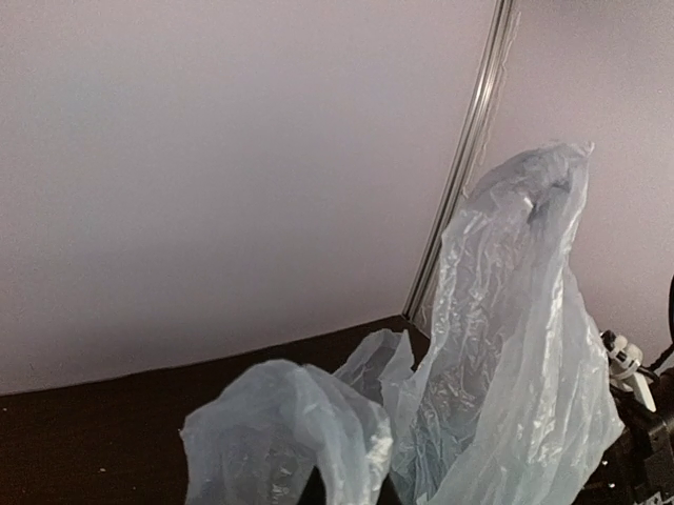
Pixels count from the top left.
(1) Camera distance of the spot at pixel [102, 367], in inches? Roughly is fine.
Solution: about 19 in
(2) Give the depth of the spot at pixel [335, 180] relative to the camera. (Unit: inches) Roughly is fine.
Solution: about 24 in
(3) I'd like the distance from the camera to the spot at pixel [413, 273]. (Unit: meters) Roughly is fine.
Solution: about 0.90 m
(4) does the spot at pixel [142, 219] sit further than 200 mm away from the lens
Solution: yes
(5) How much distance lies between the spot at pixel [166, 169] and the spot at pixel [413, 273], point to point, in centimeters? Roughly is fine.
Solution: about 64 cm
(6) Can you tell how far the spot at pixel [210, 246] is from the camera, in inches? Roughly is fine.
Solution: about 21 in
